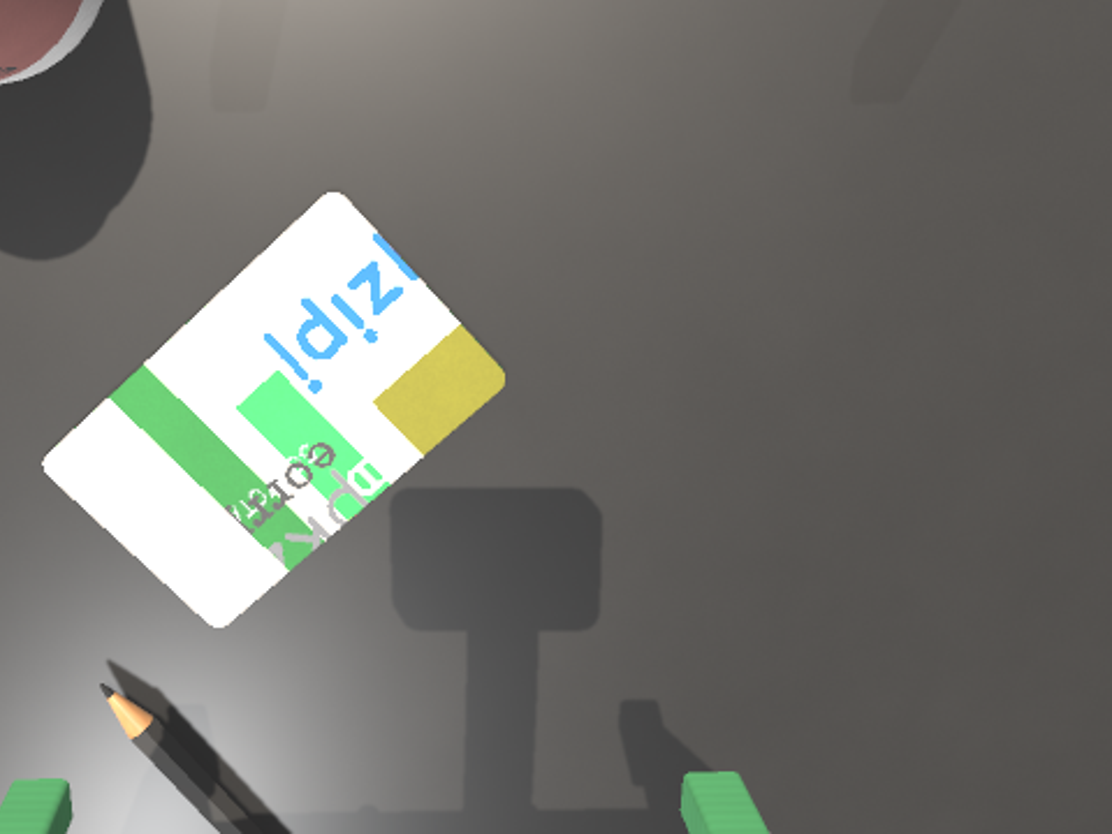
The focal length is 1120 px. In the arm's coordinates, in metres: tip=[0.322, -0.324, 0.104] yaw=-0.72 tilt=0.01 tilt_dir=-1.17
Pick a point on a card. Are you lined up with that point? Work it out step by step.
Card: at (276, 413)
Where the gripper would land: (372, 557)
Gap right in the picture ≈ -0.020 m
Gap up in the picture ≈ 0.033 m
Picture right, in the arm's axes = (cos(yaw), sin(yaw)) = (cos(-0.72), sin(-0.72)) = (0.752, -0.659)
Picture up, in the arm's axes = (-sin(yaw), cos(yaw)) = (0.659, 0.752)
Move = gap right * picture right + gap up * picture up = -0.020 * (0.752, -0.659) + 0.033 * (0.659, 0.752) = (0.007, 0.038) m
Target = tip + move = (0.322, -0.324) + (0.007, 0.038) = (0.329, -0.286) m
Distance to move = sqrt(0.007^2 + 0.038^2) = 0.039 m
Lined up (within 0.02 m)? 0.039 >= 0.02, so no
